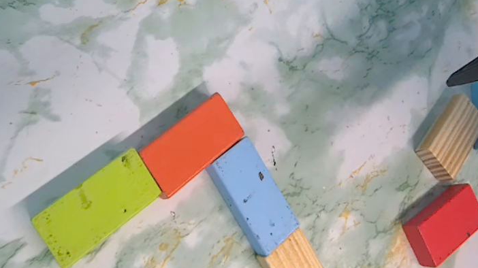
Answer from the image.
**Could you tell me whether the light blue block at 240,173 would fit into a gap 60 mm wide?**
Yes.

**Depth of the light blue block at 240,173 from the viewer? Measure in millimetres.**
Approx. 269 mm.

**Compute the real length of the green block at 76,224. Measure in millimetres.**
Approx. 60 mm.

**In the real world, how wide is the green block at 76,224? Measure in millimetres.**
Approx. 28 mm.

